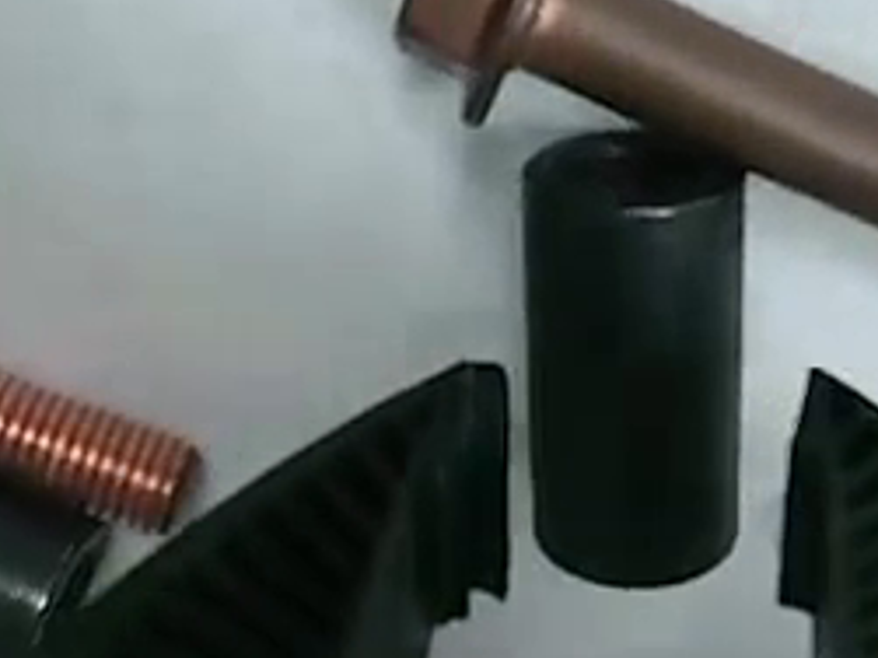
Set the gripper width for the black sleeve: how wide is it, in mm? Roughly is fine.
18 millimeters
I'm curious how long the black sleeve is.
[A] 20 millimeters
[B] 146 millimeters
[C] 75 millimeters
[D] 38 millimeters
[D]
Quick one: depth of the black sleeve?
[A] 220 millimeters
[B] 126 millimeters
[B]
Guess how far the bolt is from the lens.
[A] 258 millimeters
[B] 121 millimeters
[C] 177 millimeters
[B]
